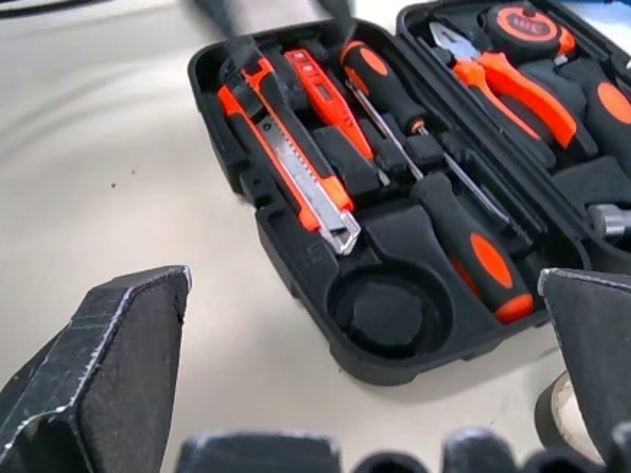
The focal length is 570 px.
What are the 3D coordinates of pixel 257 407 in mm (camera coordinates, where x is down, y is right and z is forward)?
(71, -24, 232)

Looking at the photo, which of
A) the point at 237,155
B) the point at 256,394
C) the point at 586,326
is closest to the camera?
the point at 586,326

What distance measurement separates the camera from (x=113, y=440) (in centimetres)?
6.5

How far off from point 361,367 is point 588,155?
0.659ft

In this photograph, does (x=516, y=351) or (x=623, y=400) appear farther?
(x=516, y=351)

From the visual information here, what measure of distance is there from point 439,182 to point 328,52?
138 mm

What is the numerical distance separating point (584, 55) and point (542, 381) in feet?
0.892

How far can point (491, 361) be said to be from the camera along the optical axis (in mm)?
251

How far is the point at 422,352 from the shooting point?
0.249m

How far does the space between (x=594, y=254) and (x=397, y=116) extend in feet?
0.458

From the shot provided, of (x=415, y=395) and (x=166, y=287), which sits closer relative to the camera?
(x=166, y=287)

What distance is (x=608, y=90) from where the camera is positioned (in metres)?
0.366

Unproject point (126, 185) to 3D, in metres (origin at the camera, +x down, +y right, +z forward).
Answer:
(-0.027, -0.102, 0.310)

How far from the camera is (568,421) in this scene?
0.228 m

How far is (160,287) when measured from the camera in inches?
3.55

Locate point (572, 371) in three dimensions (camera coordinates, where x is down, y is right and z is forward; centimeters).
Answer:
(2.2, 4.2, 9.1)

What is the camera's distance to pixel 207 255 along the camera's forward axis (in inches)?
11.12

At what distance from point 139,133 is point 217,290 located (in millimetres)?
123

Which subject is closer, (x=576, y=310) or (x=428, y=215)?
(x=576, y=310)

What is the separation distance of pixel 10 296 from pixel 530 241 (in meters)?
0.255

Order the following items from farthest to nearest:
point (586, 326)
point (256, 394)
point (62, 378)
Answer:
point (256, 394) → point (586, 326) → point (62, 378)

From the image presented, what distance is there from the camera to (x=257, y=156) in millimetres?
312

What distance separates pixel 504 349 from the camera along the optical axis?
25.5cm
